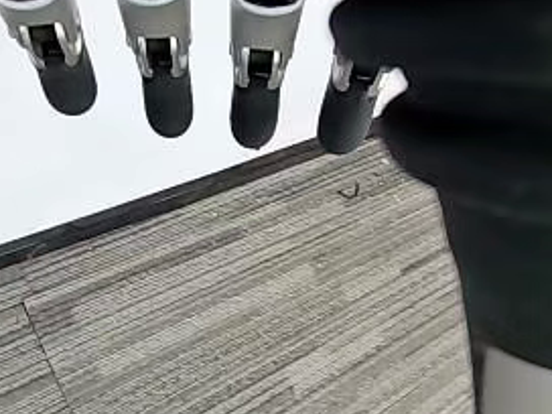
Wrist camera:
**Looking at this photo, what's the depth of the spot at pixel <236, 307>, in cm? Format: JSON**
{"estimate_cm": 73.2}

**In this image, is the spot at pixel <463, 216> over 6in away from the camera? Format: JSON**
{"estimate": false}

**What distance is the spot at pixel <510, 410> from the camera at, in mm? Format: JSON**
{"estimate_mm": 74}

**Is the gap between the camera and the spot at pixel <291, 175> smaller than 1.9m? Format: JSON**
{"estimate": true}

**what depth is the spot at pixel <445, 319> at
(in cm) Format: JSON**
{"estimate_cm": 92.2}

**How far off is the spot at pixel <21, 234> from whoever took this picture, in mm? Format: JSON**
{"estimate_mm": 577}

